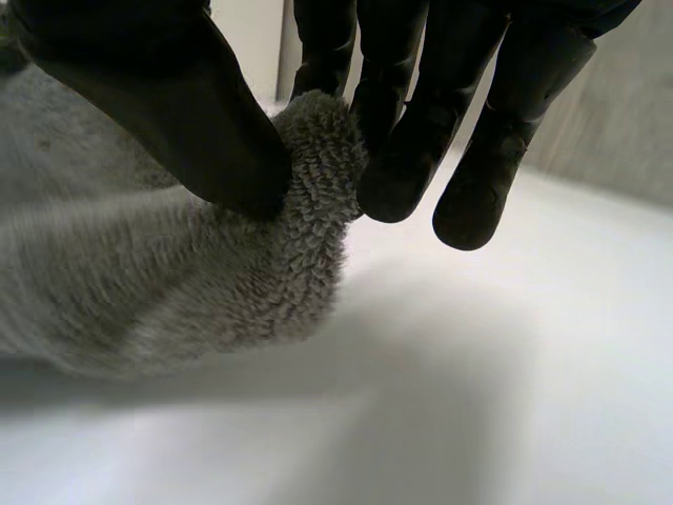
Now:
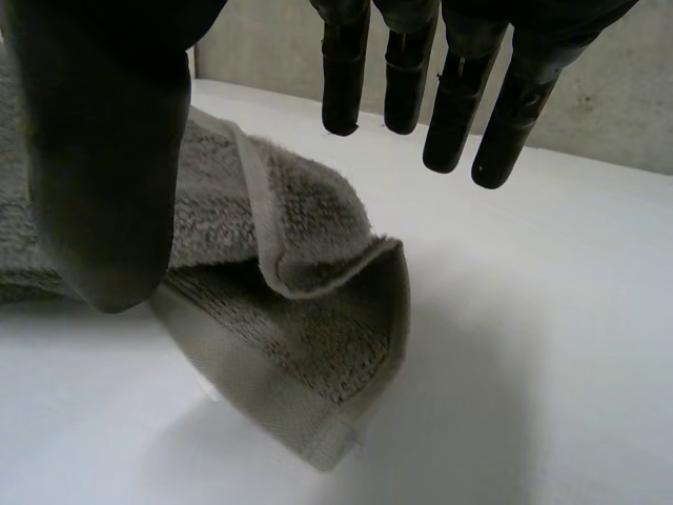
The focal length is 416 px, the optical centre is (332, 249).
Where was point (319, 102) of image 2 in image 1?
hidden
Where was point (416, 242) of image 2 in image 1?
[620, 354]
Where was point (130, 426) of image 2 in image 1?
out of view
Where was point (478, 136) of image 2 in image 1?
[601, 192]
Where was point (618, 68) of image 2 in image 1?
out of view
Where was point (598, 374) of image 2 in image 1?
out of view
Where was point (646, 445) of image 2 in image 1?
out of view
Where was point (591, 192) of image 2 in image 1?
out of view
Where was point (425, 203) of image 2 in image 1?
[593, 286]
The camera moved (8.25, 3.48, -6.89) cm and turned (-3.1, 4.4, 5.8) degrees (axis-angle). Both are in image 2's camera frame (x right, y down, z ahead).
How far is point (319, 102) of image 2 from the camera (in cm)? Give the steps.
Same point in image 1: hidden, so can't triangulate
Depth ≈ 79.0 cm
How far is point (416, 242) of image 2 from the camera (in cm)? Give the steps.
Same point in image 1: (620, 354)
Lens distortion: small
Corrected for the turn = (620, 354) rotated by (3.1, -4.4, -5.8) degrees = (580, 300)
Disparity in x = 580 - 416 = 164 px
Pixels from centre = 580 - 332 = 248 px
Depth = (focal length · move right - pixels from centre · move ahead) / disparity = (416 · 8.25 - 248 · (-6.89)) / 164 = (3432 - (-1708.72)) / 164 = 5140.72 / 164 = 31.3 cm
